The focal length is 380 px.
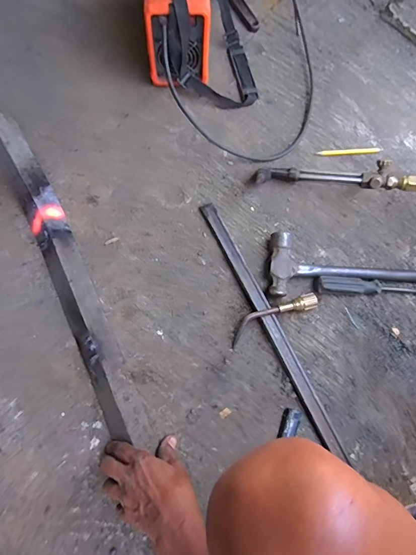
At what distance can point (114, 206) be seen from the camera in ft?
2.195

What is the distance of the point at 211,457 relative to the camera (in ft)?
1.841

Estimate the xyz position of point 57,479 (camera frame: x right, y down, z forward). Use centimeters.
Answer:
(-21.3, 28.7, 54.1)

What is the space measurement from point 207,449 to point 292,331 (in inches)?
8.89

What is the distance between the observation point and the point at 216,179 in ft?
2.269

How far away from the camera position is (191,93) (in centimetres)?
71.9

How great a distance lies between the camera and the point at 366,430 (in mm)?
587

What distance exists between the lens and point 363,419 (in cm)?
59.2

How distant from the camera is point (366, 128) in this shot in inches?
28.81

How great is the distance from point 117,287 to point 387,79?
670 millimetres

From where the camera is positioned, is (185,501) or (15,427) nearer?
(185,501)

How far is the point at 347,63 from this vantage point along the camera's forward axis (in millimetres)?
768

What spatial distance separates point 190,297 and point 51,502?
0.352 metres

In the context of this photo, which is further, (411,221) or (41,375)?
(411,221)

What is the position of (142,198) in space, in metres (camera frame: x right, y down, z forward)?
(-0.116, -0.139, 0.672)

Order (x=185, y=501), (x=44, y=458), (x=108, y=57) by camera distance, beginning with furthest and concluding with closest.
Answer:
(x=108, y=57) → (x=44, y=458) → (x=185, y=501)

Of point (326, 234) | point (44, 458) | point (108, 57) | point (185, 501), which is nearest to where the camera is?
point (185, 501)

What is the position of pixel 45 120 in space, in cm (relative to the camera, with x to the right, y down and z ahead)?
(-30.4, -29.5, 71.5)

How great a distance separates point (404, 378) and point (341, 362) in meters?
0.105

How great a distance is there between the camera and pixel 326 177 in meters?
0.656

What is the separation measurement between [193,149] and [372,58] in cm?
42.2

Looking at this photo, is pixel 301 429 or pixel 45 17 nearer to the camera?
pixel 301 429

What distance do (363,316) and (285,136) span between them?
1.183ft
